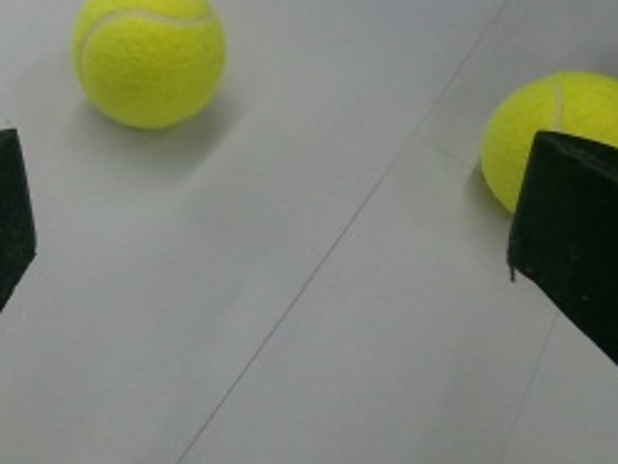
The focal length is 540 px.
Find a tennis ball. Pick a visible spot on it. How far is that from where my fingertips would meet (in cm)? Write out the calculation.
Where the fingertips would meet: pixel (261, 177), depth ~ 10.8 cm
Tennis ball: pixel (147, 31), depth ~ 20.5 cm
Forward = object depth - fingertip depth = 20.5 - 10.8 = 9.7 cm
Right of the fingertips ~ -3.9 cm
Down from the fingertips ~ -6.0 cm
Straight-line distance = sqrt(forward**2 + right**2 + down**2) = sqrt(9.7**2 + (-3.9)**2 + (-6.0)**2) = 12.1 cm
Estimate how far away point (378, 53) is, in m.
0.301
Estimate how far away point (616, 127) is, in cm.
20.0
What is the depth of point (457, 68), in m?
0.301
